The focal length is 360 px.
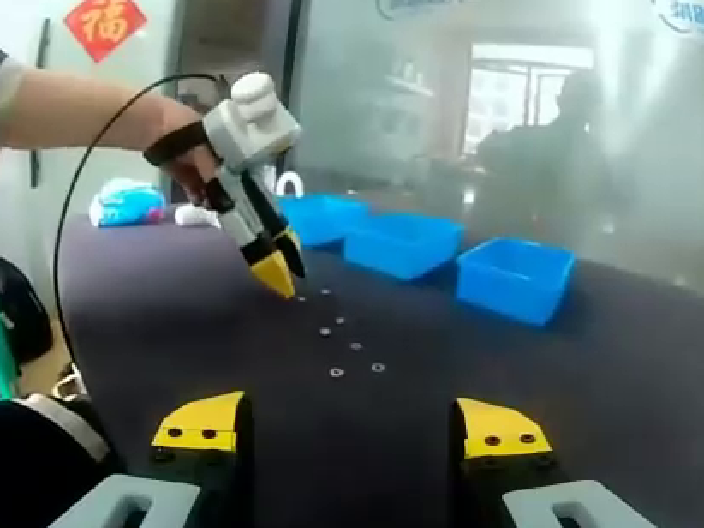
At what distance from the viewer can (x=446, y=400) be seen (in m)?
0.238

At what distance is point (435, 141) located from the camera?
0.744m

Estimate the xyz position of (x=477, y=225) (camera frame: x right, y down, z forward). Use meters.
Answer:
(0.263, -0.078, 0.730)

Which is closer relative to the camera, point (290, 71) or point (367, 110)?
point (367, 110)

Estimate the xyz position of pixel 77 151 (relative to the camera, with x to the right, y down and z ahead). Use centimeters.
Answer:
(-129.6, -49.2, 129.1)

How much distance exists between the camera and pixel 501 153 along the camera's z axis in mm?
659

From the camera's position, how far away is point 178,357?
0.255 m

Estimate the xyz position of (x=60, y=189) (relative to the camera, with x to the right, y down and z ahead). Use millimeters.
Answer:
(-1382, -314, 1286)

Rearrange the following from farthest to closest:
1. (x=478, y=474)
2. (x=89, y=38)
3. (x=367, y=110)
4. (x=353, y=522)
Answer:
(x=89, y=38) → (x=367, y=110) → (x=353, y=522) → (x=478, y=474)

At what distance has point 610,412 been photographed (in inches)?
8.18

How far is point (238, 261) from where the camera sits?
466mm

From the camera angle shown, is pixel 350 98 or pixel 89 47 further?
pixel 89 47

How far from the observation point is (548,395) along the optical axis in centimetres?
23.7

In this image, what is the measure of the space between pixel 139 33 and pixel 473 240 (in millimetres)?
1733

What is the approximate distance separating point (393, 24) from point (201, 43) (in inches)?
43.19

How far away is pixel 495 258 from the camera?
0.471m

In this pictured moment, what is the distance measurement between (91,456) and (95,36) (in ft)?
5.730

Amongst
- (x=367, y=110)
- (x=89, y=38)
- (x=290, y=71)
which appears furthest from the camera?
(x=89, y=38)

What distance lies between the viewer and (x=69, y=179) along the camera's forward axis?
130.5 centimetres

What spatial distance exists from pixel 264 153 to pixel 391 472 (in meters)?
0.264

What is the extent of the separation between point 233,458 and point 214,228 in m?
0.586

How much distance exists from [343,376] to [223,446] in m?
0.191

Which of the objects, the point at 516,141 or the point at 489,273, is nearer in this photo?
the point at 489,273
